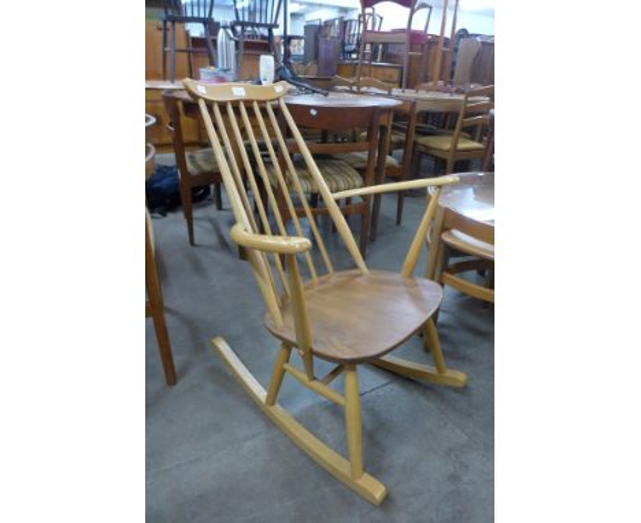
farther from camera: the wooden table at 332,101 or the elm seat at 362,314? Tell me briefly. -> The wooden table is further away.
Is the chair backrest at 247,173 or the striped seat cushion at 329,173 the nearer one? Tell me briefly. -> It looks like the chair backrest is nearer.
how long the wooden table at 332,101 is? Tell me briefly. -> Around 3 feet, longest side.
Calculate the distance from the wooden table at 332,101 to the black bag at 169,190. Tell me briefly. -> Approximately 4 feet.
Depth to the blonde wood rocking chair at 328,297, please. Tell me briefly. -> Depth: 4 feet.
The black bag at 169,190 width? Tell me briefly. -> The black bag at 169,190: about 1 foot.
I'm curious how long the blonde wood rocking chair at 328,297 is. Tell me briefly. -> 3 feet, roughly.
